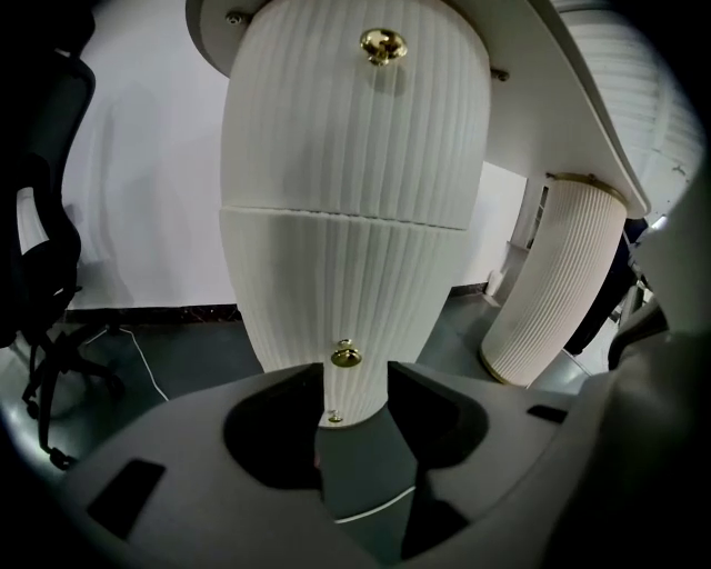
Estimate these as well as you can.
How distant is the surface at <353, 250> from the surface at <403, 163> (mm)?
around 63 mm
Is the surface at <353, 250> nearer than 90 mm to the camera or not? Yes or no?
no
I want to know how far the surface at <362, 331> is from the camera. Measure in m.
around 0.146 m
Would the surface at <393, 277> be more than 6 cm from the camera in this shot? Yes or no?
yes
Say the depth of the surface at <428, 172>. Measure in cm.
around 9.2 cm
